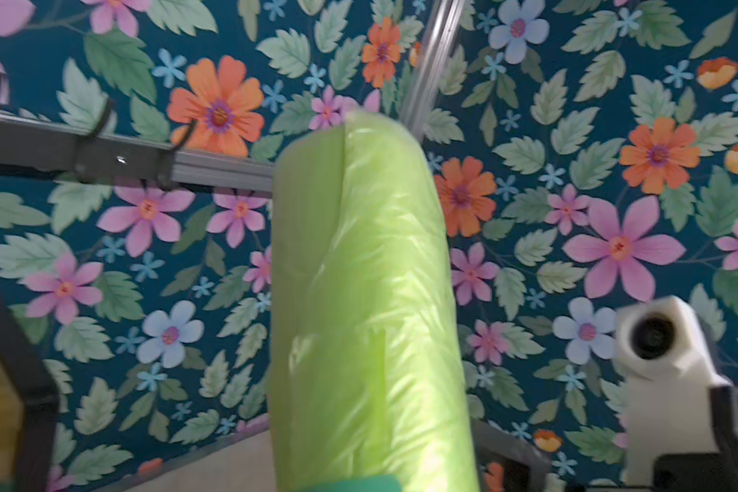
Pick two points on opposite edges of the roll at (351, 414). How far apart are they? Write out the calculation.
Real size ≈ 3.5 cm
Opposite edges: (270, 414), (467, 414)
Apparent size = 467 − 270 = 197 px
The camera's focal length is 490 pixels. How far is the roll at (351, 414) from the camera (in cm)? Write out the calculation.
Distance from the camera = focal length × real size / apparent size = 490 × 3.5 / 197 = 8.7 cm
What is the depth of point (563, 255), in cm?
71.6
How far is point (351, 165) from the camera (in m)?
0.099
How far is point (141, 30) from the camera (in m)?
0.446
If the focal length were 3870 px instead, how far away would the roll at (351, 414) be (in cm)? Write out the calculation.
Distance from the camera = focal length × real size / apparent size = 3870 × 3.5 / 197 = 68.8 cm
